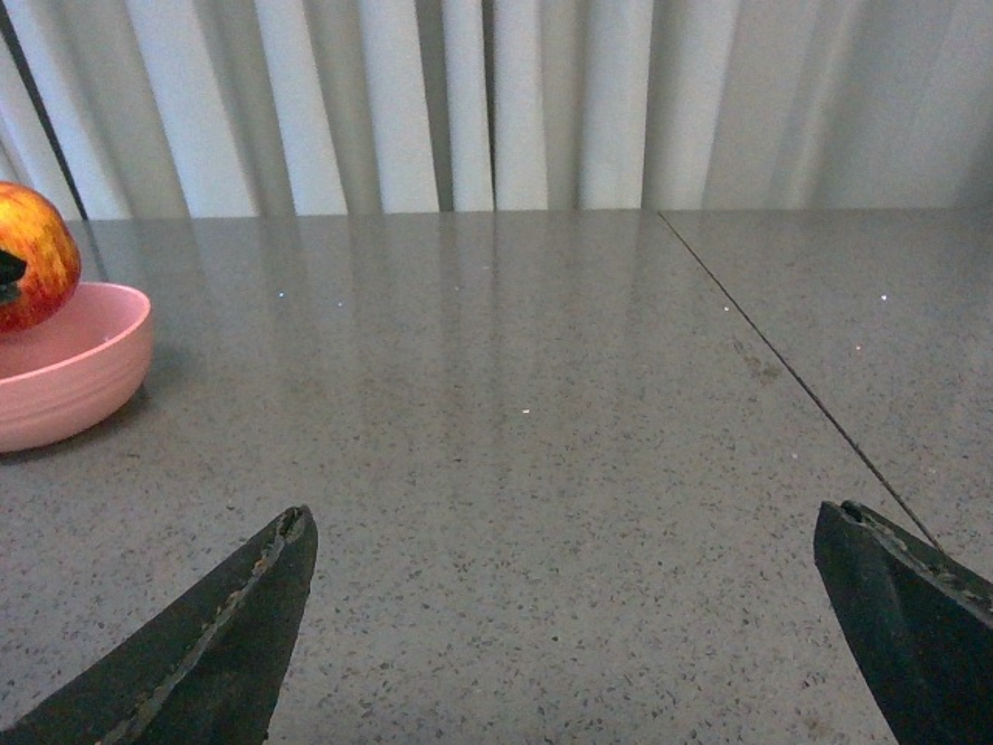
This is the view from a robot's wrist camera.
Along the gripper's pointing direction, the apple lies ahead of the fingertips by 0.23 m.
The sideways correction needed to align the end effector with the bowl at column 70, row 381 is 0.21 m left.
The lateral shift required before the jaws line up with the apple is 0.25 m left.
